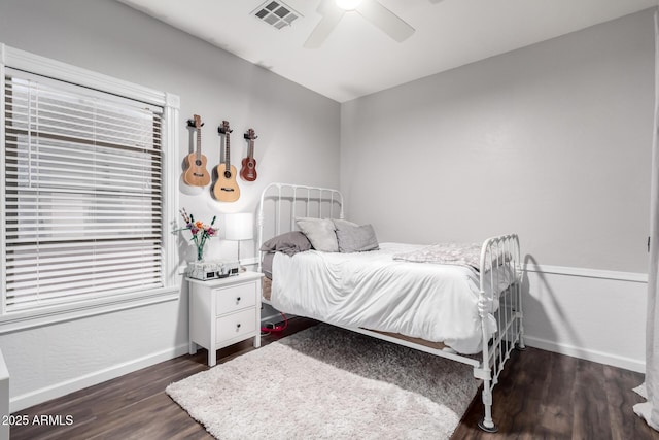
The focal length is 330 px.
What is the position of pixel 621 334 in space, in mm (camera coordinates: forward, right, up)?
(2479, 2220, -869)

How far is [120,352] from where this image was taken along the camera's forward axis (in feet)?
7.54

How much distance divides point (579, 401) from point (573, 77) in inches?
95.5

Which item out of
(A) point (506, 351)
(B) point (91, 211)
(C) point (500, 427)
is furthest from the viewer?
(A) point (506, 351)

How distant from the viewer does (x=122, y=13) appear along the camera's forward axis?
7.54 feet

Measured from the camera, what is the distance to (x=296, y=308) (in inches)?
107

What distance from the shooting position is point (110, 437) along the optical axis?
1.66m

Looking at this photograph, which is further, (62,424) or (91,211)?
(91,211)

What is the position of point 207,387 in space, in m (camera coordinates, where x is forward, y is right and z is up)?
(2.08, -0.78, -1.07)

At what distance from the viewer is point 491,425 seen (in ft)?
5.71

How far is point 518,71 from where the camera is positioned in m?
2.94

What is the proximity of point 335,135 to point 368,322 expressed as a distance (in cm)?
268

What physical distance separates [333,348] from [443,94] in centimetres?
273

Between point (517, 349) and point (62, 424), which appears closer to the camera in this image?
point (62, 424)

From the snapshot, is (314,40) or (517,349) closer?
(314,40)

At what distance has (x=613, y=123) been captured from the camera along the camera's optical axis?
2.52m

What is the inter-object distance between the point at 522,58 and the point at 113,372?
13.5ft

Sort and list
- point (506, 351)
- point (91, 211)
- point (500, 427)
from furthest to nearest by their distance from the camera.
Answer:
point (506, 351) > point (91, 211) > point (500, 427)

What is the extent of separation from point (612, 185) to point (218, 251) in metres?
3.24

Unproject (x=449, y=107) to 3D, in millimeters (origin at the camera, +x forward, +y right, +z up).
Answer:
(3354, 1234, 1155)

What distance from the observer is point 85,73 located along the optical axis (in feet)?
7.00

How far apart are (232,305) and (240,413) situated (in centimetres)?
90

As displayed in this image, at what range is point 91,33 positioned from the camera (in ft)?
7.10
